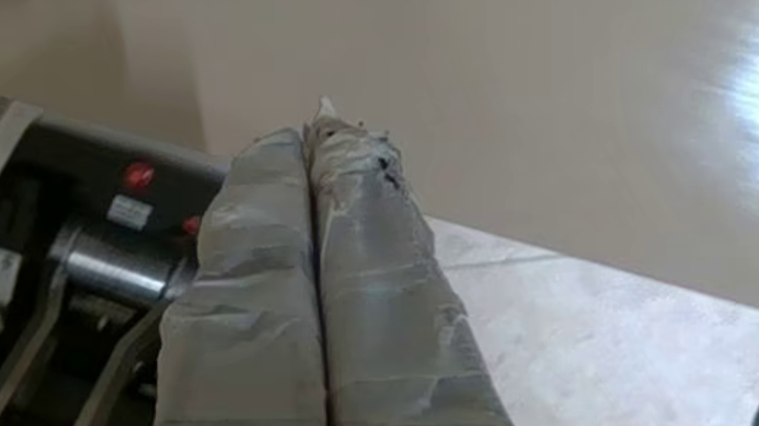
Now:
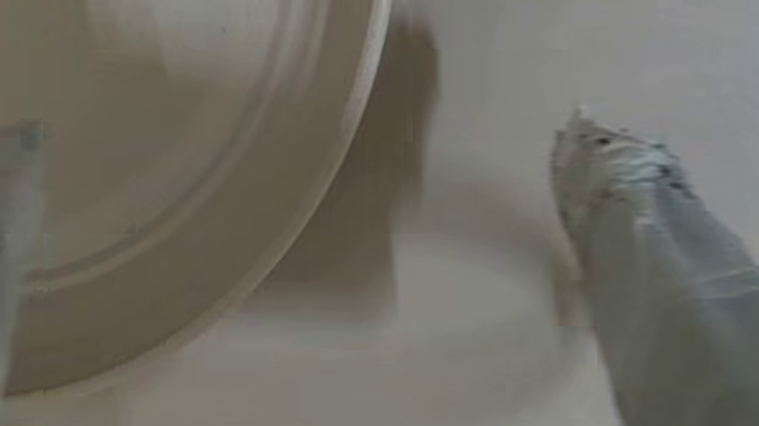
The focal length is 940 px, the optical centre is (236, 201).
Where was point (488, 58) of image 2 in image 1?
out of view
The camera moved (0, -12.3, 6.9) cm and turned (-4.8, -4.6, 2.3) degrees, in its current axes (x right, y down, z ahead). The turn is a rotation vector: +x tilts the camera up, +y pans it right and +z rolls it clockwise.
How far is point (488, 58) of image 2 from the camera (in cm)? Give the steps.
Match in image 1: out of view, so can't triangulate
Depth by eye ≈ 17.0 cm
